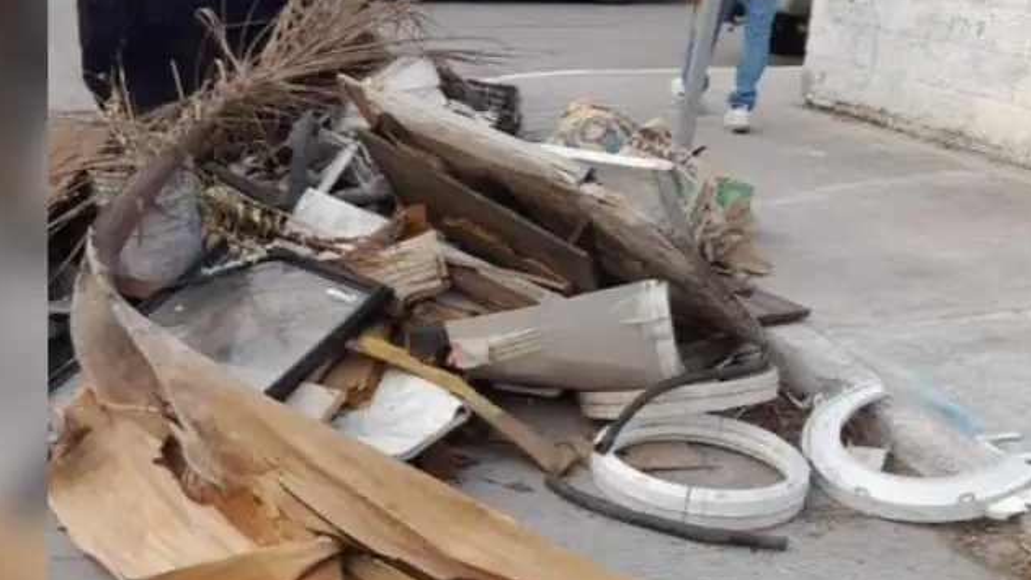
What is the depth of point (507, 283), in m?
4.78
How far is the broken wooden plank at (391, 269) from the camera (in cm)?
478.5
